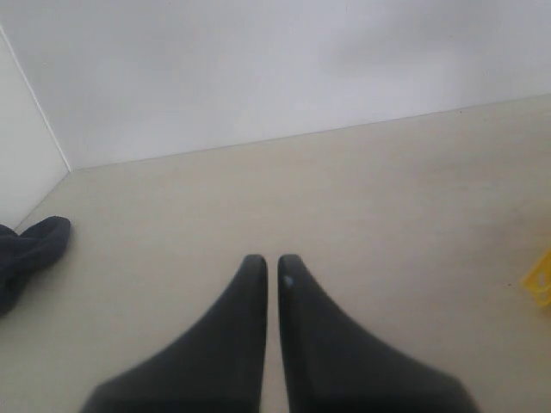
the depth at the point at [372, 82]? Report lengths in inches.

It's about 25.8 inches away.

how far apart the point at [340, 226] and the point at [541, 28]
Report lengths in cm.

Around 42.8 centimeters, point to point.

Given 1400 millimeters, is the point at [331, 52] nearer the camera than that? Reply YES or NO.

YES.

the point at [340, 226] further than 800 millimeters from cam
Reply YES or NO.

NO.

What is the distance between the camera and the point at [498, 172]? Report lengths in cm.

I'd say 49.9 centimeters.

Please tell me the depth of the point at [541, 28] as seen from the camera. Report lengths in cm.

Roughly 60.4 centimeters.

